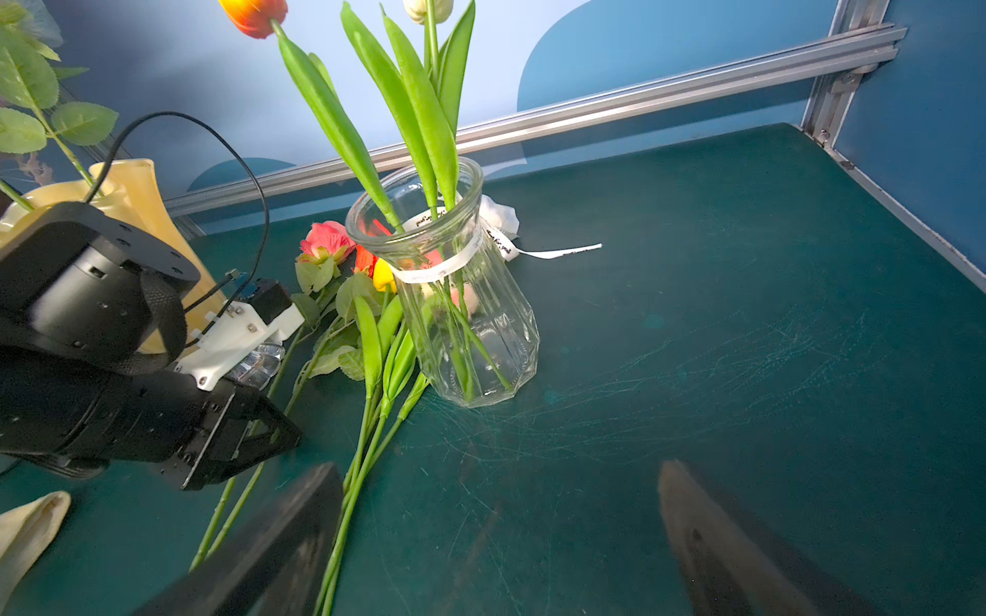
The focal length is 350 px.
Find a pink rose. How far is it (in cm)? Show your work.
Position in the image: (326, 245)
Endpoints: (326, 260), (330, 221)
Apparent size = sqrt((330 - 326)**2 + (260 - 221)**2) = 39 px
Physical size ~ 5.7 cm
Distance from the camera = focal length * physical size / apparent size = 350 * 5.7 / 39 = 51.2 cm
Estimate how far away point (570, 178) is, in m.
0.536
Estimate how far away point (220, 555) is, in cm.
6.3
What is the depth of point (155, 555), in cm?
30.0
